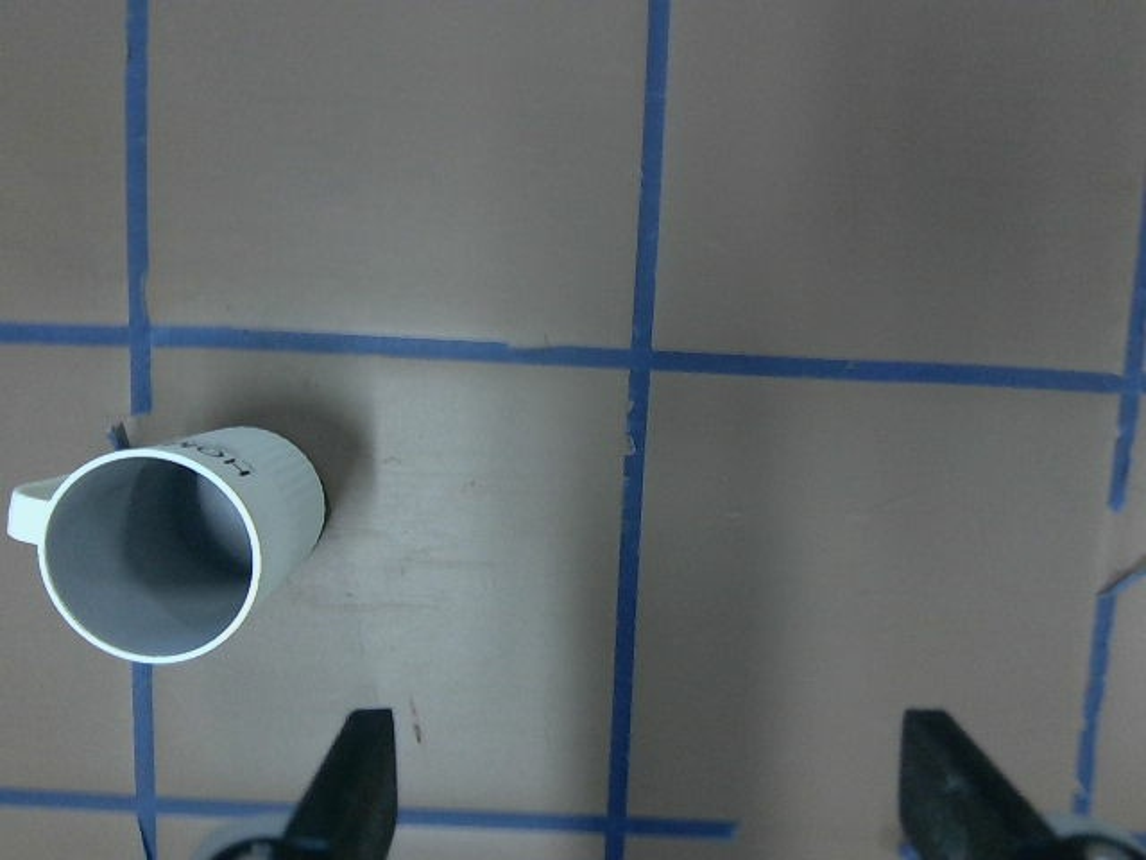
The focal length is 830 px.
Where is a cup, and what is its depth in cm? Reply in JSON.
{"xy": [172, 545], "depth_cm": 39.6}
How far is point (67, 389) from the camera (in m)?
0.399
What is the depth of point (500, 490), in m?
0.407
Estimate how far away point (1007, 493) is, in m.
0.409
